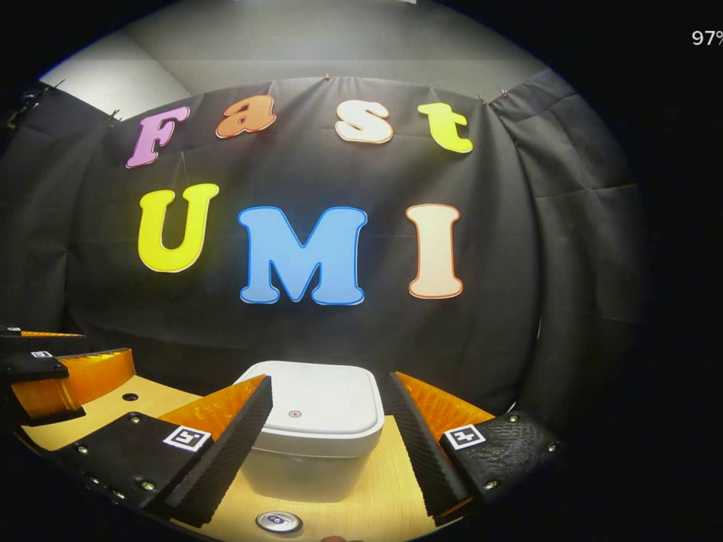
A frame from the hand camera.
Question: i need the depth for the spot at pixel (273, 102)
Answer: 58.1 cm

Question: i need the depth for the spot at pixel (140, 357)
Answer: 50.2 cm

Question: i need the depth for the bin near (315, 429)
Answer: 20.5 cm

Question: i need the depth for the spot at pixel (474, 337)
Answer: 66.9 cm

